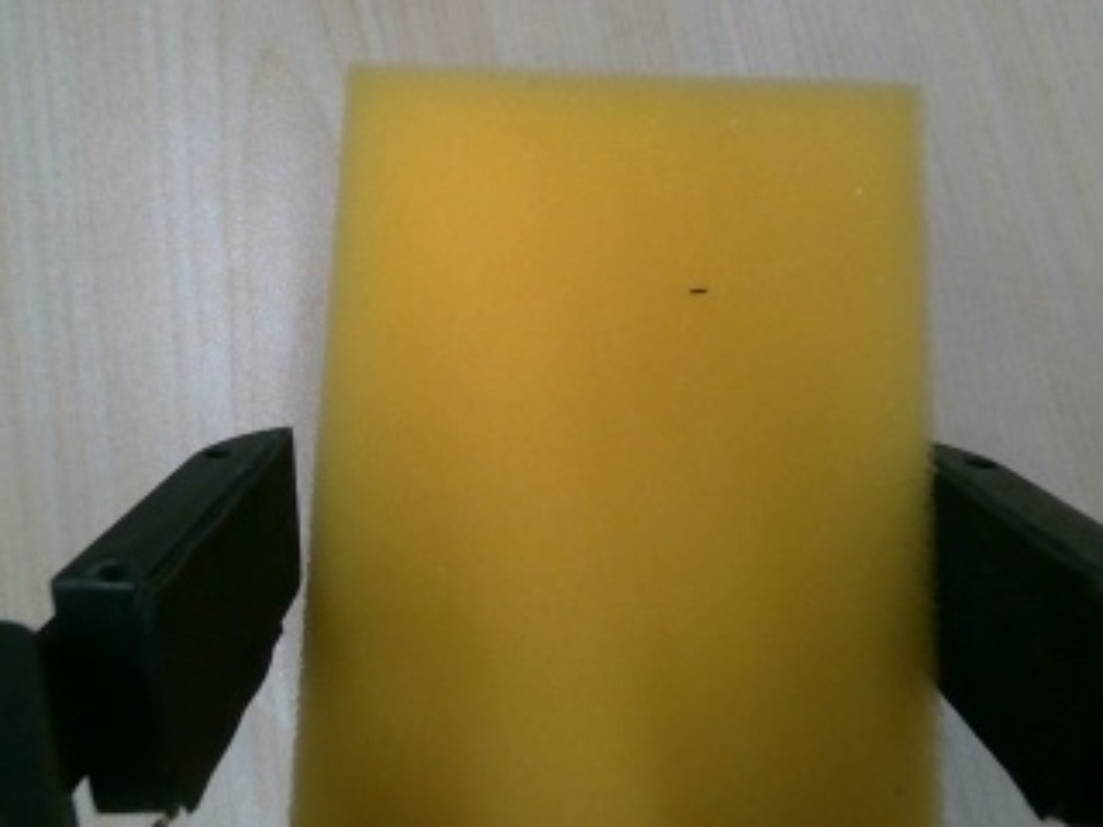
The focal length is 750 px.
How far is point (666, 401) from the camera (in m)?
0.072
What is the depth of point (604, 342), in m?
0.072
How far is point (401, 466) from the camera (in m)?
0.072
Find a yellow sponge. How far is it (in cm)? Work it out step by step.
Position in the image: (618, 604)
Opposite edges: (322, 447), (925, 447)
Span in the image = 925 - 322 = 603 px
Actual span: about 6.0 cm
Depth = focal length * actual span / span in the image = 750 * 6.0 / 603 = 7.5 cm
